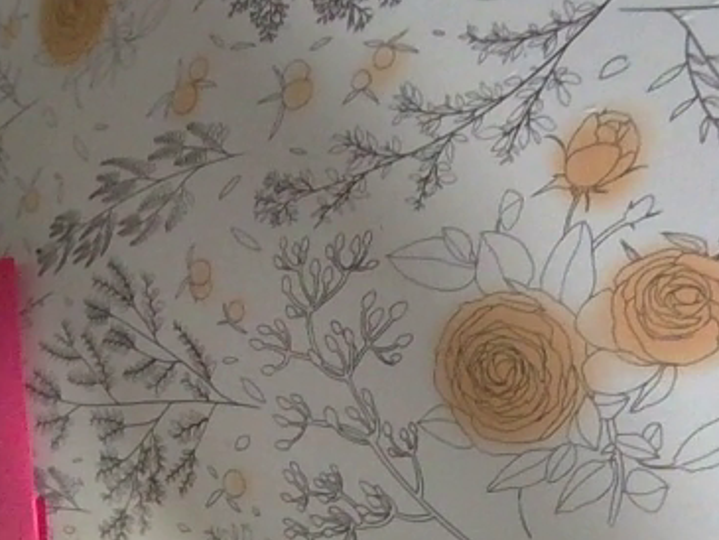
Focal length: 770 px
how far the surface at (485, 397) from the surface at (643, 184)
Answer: 0.063 m
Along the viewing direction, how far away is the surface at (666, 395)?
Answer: 0.179 m
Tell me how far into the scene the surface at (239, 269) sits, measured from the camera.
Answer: 0.245 m
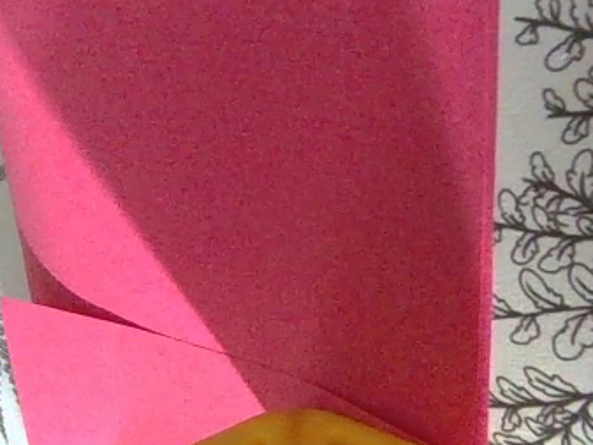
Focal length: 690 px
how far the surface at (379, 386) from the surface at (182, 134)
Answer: 0.042 m
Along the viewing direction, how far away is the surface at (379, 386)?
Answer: 0.083 m
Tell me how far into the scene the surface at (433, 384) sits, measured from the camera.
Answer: 0.078 m
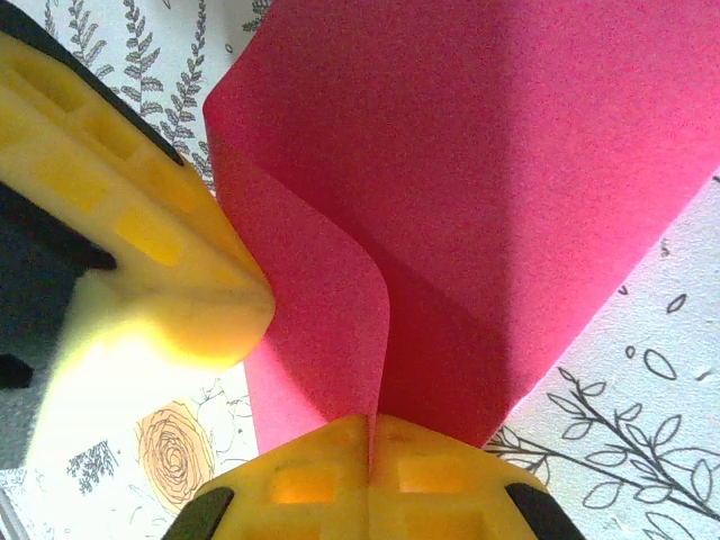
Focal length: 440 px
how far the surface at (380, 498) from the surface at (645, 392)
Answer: 0.044 m
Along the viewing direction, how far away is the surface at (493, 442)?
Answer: 0.081 m
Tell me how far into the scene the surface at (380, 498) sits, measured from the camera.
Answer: 0.060 m
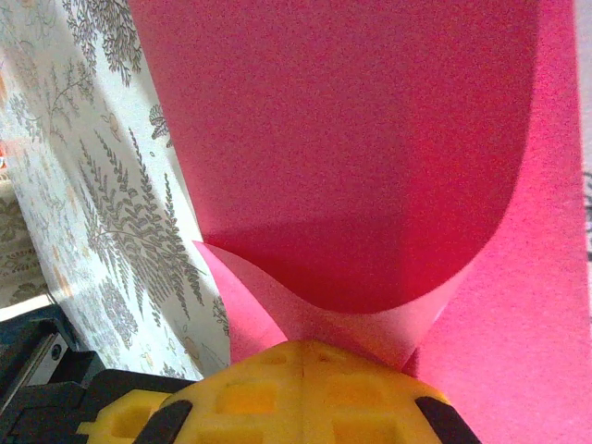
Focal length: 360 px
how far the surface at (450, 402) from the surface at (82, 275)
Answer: 0.311 m
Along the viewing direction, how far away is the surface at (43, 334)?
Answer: 0.137 m
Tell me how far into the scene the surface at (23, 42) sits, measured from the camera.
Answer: 0.212 m
